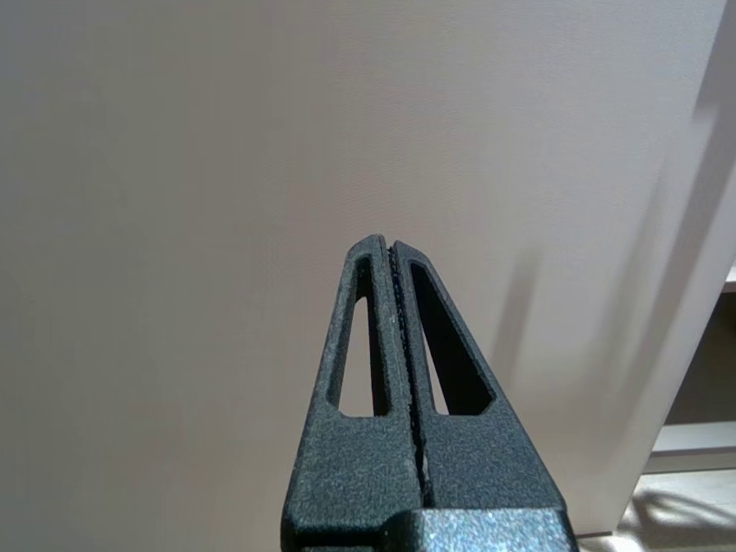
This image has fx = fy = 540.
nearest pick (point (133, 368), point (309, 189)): point (309, 189)
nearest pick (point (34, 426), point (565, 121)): point (565, 121)
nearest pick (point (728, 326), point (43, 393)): point (43, 393)
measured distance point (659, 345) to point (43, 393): 0.707 m
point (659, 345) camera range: 0.636 m
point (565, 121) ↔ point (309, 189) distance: 0.228 m
